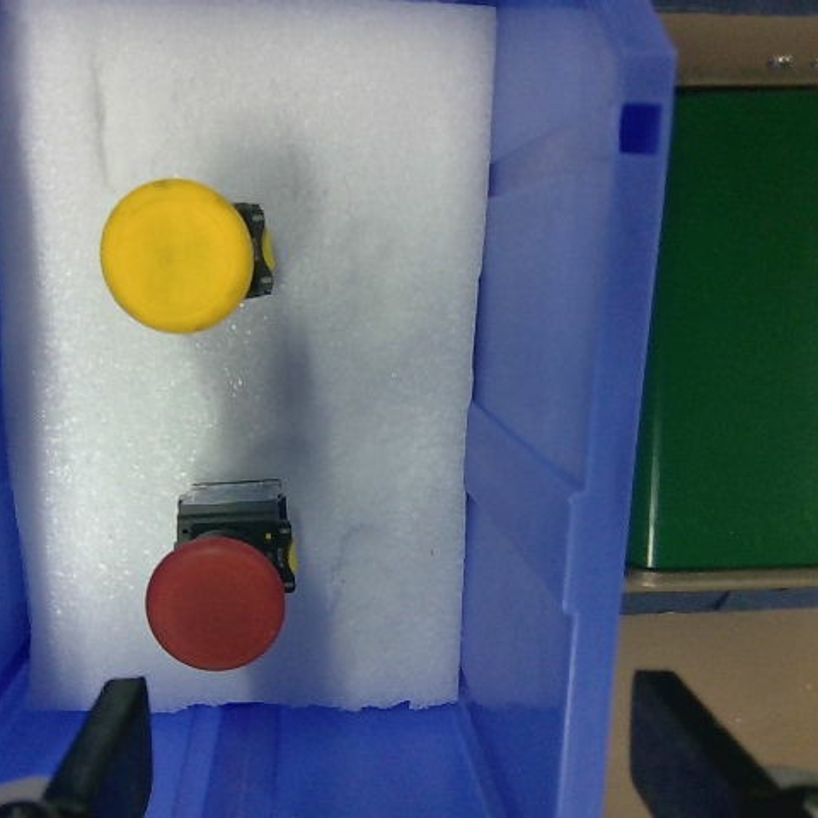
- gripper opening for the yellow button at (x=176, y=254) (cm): 3.8
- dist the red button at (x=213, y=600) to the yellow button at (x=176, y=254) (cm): 9.3
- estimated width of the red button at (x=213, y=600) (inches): 1.5
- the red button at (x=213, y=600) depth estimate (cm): 21.6
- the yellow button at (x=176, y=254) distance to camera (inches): 7.8
